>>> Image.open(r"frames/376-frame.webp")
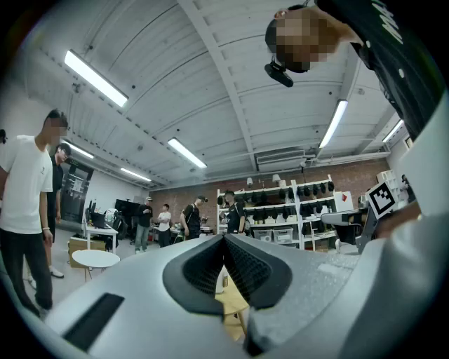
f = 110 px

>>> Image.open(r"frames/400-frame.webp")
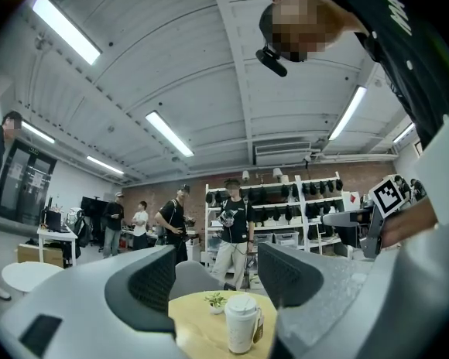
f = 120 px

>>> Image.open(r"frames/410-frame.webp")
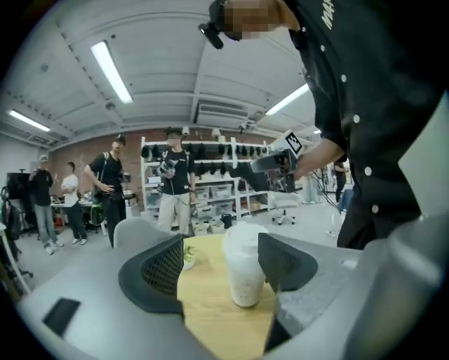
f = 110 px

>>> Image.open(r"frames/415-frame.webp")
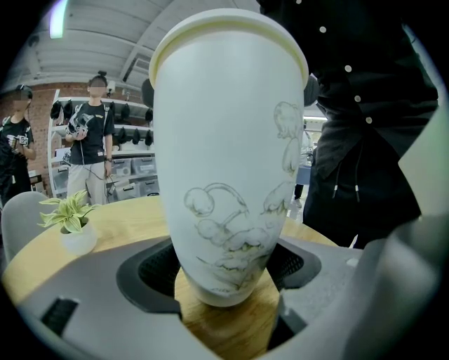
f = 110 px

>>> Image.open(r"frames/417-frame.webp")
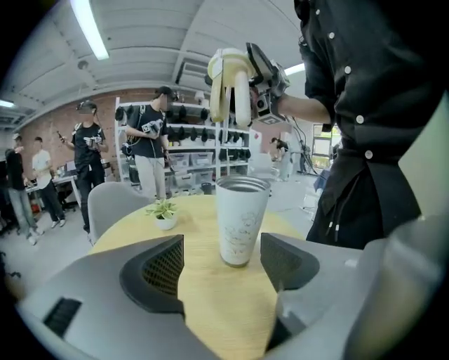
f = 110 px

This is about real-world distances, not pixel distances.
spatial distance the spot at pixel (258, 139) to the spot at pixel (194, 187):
7.7 feet.
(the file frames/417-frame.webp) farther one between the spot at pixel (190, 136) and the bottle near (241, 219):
The spot at pixel (190, 136).
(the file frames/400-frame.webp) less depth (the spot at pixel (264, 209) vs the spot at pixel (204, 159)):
The spot at pixel (264, 209).
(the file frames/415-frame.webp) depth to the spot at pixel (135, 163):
4.7 feet.
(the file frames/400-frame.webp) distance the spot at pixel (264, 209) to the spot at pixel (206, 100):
7.2 feet.
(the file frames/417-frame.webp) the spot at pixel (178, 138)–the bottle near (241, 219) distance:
7.2 feet.
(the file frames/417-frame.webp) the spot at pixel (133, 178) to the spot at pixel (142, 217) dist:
6.1 feet.
